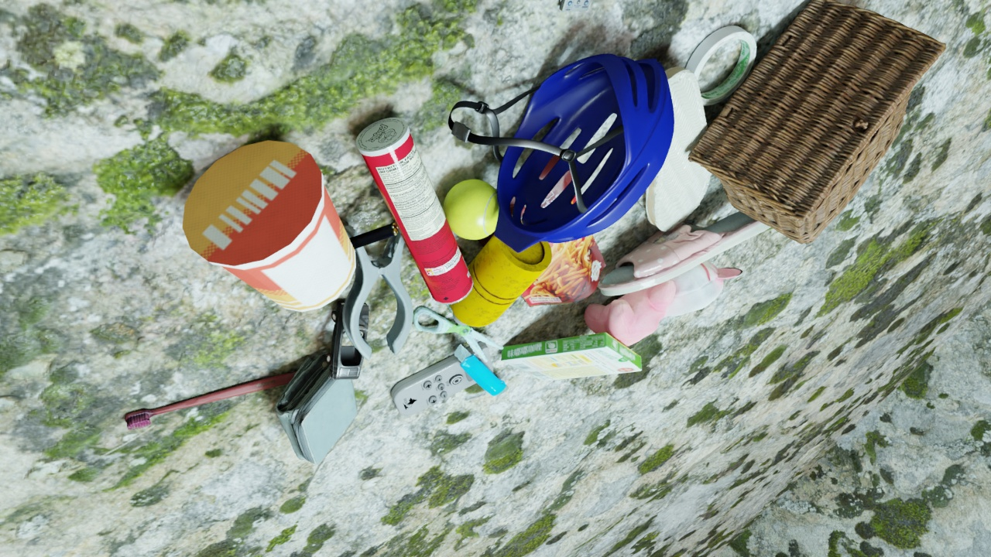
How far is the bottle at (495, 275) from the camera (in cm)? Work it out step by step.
Edges: (545, 242), (466, 324)
Actual size across the view ≈ 13.5 cm
Size in the image = √((545 − 466)² + (324 − 242)²) = 114 px
Focal length ≈ 710 px
Distance from the camera = focal length × actual size / size in the image = 710 × 13.5 / 114 = 84.1 cm
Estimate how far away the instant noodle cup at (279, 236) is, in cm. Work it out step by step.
Edges: (183, 232), (347, 232)
Actual size across the view ≈ 14.9 cm
Size in the image = 347 − 183 = 164 px
Distance from the camera = focal length × actual size / size in the image = 710 × 14.9 / 164 = 64.5 cm
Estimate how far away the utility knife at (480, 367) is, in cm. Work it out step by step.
Edges: (455, 350), (500, 392)
Actual size across the view ≈ 8.8 cm
Size in the image = √((500 − 455)² + (392 − 350)²) = 62 px
Distance from the camera = focal length × actual size / size in the image = 710 × 8.8 / 62 = 100.8 cm
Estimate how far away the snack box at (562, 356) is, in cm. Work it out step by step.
Edges: (503, 364), (634, 351)
Actual size across the view ≈ 19.4 cm
Size in the image = √((634 − 503)² + (364 − 351)²) = 132 px
Distance from the camera = focal length × actual size / size in the image = 710 × 19.4 / 132 = 104.3 cm
